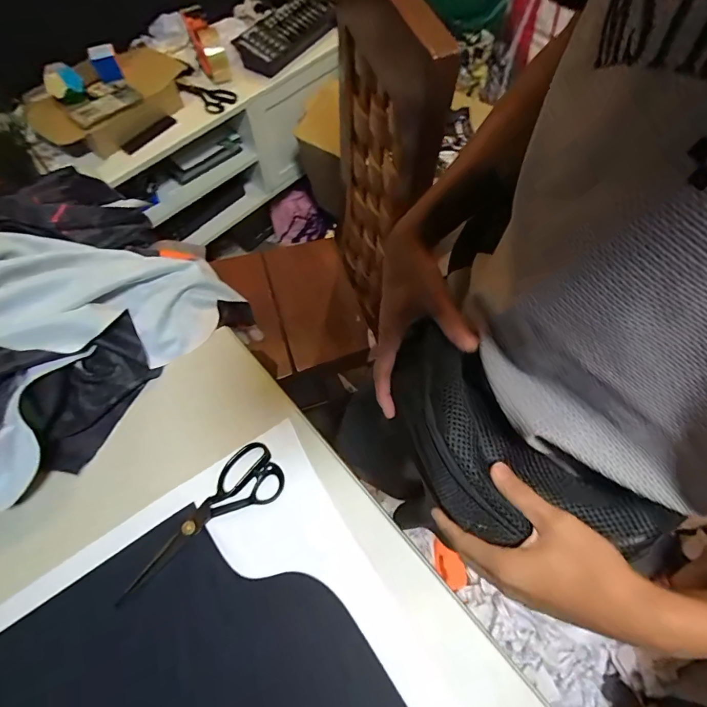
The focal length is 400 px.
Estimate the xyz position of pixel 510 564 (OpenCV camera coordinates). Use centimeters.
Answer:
(11.1, 14.9, 28.7)

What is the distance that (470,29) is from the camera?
1.03 m

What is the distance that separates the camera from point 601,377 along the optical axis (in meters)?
0.24

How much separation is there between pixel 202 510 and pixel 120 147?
93.5cm

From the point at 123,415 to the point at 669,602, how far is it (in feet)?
2.13

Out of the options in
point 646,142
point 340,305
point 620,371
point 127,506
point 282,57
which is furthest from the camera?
point 282,57

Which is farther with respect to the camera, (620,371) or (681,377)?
(620,371)

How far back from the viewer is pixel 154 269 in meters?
0.61

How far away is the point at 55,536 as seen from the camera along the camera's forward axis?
54.5 centimetres

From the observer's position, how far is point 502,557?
0.959 ft

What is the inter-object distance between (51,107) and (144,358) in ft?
2.54

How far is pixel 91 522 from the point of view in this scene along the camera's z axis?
564 mm

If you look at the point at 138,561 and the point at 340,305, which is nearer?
the point at 138,561

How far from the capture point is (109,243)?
67.1cm

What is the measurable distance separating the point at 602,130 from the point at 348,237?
3.138 ft

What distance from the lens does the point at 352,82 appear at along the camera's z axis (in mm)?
703

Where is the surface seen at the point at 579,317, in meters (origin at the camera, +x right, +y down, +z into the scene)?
(0.124, -0.020, 0.222)

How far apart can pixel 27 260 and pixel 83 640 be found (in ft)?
1.56

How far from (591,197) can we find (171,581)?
1.897ft

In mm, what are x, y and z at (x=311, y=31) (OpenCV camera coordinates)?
(-122, -942, 1184)

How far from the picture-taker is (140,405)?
24.08 inches

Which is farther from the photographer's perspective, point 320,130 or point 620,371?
point 320,130

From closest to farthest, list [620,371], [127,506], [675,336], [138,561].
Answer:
[675,336] < [620,371] < [138,561] < [127,506]
